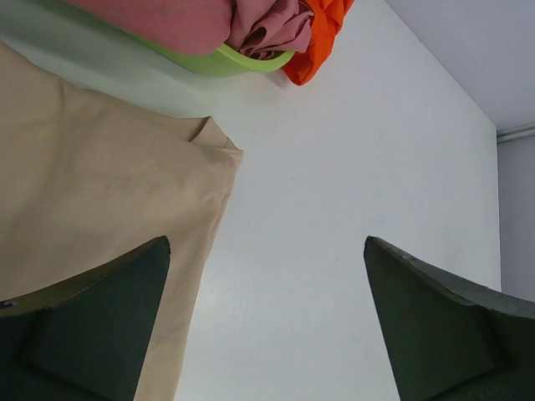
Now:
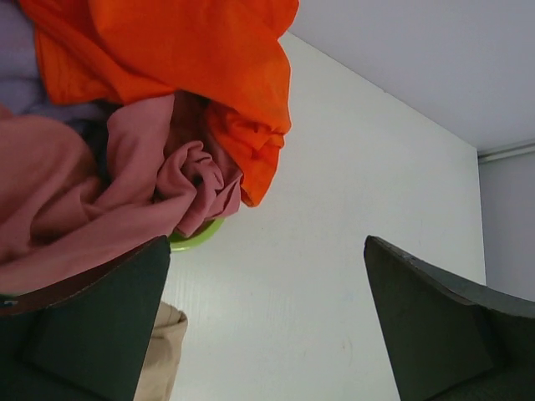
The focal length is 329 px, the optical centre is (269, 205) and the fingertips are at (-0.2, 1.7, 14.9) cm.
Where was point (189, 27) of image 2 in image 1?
out of view
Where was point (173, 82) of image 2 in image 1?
out of view
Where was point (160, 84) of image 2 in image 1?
out of view
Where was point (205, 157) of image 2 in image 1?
out of view
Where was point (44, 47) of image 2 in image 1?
out of view
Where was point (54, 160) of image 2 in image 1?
out of view
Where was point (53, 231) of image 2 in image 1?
out of view
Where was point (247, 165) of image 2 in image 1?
[317, 9]
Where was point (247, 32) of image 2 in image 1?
out of view
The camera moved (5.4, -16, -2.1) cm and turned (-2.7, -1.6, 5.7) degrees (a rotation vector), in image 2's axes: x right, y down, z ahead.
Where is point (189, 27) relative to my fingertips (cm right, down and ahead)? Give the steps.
Match in image 1: out of view, so can't triangulate
Depth ≈ 27.3 cm
Right of the camera ≈ -6.7 cm
Down from the camera ≈ -15.0 cm
Offset = (right, down, depth) - fingertips = (-6.7, -15.0, 27.3) - (-0.2, 1.7, 14.9) = (-6.5, -16.7, 12.4) cm
Would closing now pinch that exact spot? no
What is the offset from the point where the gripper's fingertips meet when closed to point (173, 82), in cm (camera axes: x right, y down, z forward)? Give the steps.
Match in image 1: out of view, so can't triangulate
Depth ≈ 25.6 cm
Right of the camera = (x - centre x) * depth / focal length = (173 - 269) * 25.6 / 329 = -7.5 cm
Down from the camera = (y - centre y) * depth / focal length = (82 - 205) * 25.6 / 329 = -9.6 cm
Offset = (right, down, depth) - fingertips = (-7.5, -9.6, 25.6) - (-0.2, 1.7, 14.9) = (-7.3, -11.3, 10.7) cm
Would closing now pinch that exact spot? no
